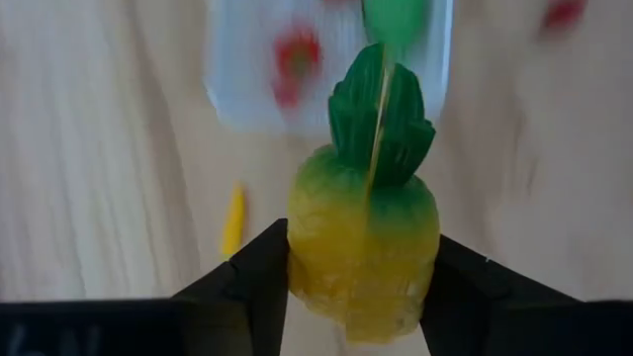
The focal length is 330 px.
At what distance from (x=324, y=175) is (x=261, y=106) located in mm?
231

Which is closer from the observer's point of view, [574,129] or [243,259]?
[243,259]

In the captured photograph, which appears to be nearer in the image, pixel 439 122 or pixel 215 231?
pixel 439 122

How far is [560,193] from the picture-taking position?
235 mm

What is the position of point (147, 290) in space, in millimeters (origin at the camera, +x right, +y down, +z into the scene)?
(-167, 111, 319)

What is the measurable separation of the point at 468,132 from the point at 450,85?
40 millimetres

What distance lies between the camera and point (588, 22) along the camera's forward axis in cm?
23.5

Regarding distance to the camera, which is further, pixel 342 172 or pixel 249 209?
pixel 249 209

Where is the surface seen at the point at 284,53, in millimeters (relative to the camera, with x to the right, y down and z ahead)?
(-28, -111, 291)

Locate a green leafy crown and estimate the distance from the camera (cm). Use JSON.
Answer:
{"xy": [399, 131], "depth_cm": 7.2}

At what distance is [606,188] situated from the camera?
0.750 ft

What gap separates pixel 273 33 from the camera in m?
0.295

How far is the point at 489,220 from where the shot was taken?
0.246 metres

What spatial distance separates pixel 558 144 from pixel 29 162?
1.693 ft

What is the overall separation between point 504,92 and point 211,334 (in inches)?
10.64

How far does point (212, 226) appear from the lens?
303mm

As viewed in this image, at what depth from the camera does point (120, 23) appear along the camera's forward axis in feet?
1.114

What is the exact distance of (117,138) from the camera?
1.097ft
